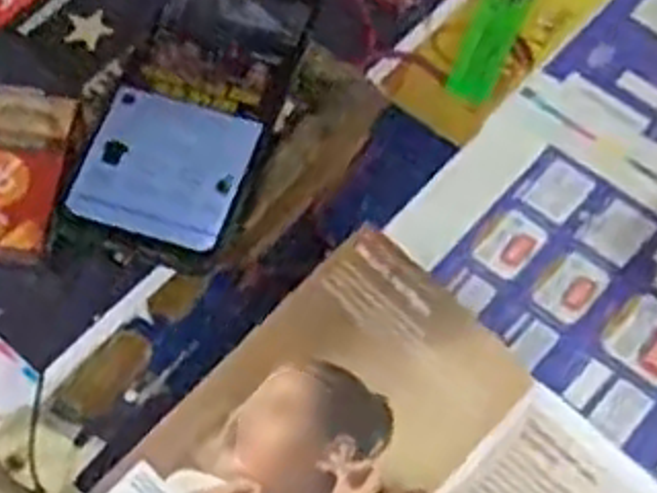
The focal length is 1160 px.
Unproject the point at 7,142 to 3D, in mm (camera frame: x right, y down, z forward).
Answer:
(-154, -50, 545)

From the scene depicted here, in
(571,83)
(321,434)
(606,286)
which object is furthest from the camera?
(571,83)

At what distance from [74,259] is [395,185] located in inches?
6.18

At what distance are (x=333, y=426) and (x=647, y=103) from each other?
0.237 meters

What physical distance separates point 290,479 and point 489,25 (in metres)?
0.267

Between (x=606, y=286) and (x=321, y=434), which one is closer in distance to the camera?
(x=321, y=434)

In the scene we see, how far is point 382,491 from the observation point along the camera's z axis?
483 millimetres

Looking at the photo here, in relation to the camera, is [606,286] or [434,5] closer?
[606,286]

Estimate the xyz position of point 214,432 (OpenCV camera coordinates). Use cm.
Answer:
(-4.8, 7.7, 47.8)

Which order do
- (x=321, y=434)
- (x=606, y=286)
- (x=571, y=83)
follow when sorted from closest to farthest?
1. (x=321, y=434)
2. (x=606, y=286)
3. (x=571, y=83)

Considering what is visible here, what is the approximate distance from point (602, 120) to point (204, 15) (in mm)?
201

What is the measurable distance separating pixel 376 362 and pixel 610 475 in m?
0.107

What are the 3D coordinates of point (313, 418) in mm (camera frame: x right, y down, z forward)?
(-7, 72, 486)

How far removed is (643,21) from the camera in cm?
62.0

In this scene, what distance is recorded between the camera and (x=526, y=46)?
0.608 m

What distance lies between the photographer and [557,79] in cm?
59.9

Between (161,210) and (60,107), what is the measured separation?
10.0 cm

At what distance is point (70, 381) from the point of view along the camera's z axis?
0.509m

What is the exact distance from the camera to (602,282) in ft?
1.786

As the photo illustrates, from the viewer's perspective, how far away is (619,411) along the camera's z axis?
20.18 inches

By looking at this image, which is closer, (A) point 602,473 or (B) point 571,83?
(A) point 602,473

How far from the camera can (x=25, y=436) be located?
490mm

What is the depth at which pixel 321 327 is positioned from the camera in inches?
19.51
